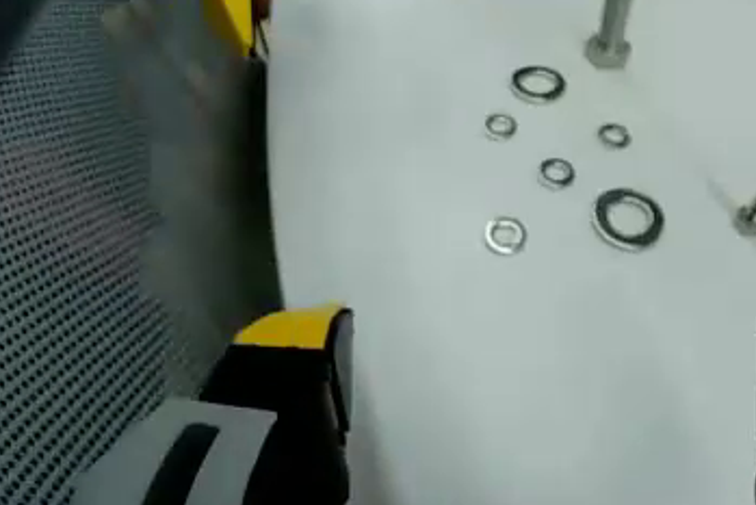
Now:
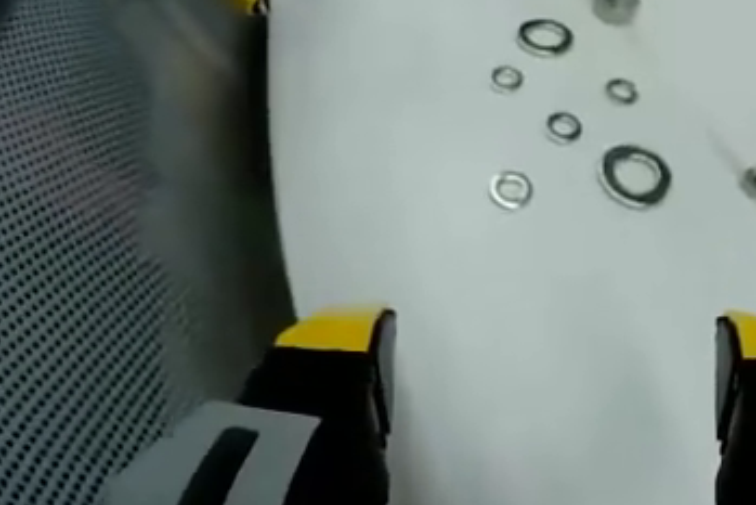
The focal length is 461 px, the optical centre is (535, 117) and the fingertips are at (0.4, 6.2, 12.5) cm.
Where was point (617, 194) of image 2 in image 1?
[609, 237]
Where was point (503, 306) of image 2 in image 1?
[498, 349]
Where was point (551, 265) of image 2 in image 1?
[544, 308]
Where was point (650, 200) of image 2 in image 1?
[643, 242]
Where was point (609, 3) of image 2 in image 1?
[601, 48]
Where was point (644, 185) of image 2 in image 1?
[636, 227]
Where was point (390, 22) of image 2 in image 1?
[387, 69]
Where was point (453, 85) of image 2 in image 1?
[449, 131]
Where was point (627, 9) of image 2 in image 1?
[618, 54]
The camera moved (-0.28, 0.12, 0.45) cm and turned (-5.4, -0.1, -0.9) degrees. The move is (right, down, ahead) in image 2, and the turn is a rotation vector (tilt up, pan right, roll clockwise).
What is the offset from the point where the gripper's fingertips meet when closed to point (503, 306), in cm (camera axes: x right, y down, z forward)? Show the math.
Match in image 1: (498, 349)
Lens distortion: too large to triangulate
Depth ≈ 16.5 cm
Right of the camera ≈ -1.2 cm
Down from the camera ≈ 7.2 cm
Offset = (right, down, depth) - fingertips = (-1.2, 7.2, 16.5) - (0.4, 6.2, 12.5) = (-1.6, 1.0, 4.0) cm
Between the fingers? no
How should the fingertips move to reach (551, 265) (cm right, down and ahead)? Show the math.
Match in image 1: (544, 308)
Lens distortion: small
With the camera's turn undone = (544, 308) rotated by (5.4, 0.1, 0.9) degrees = (542, 259)
Shift in x = 542 - 551 = -9 px, too small to triangulate
Depth ≈ 17.9 cm
Right of the camera ≈ 0.6 cm
Down from the camera ≈ 6.0 cm
Offset = (right, down, depth) - fingertips = (0.6, 6.0, 17.9) - (0.4, 6.2, 12.5) = (0.2, -0.2, 5.4) cm
Between the fingers? no
